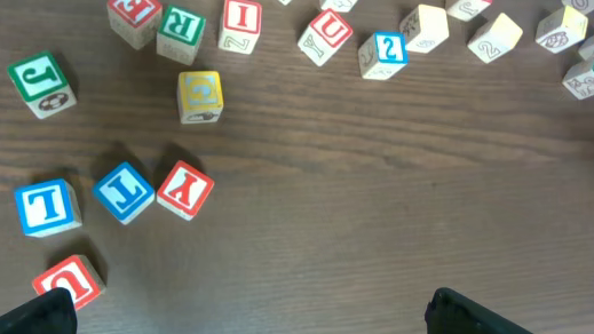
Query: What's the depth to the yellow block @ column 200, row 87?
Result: ~27.5 cm.
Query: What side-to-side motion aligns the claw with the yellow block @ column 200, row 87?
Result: Left by 3.4 cm.
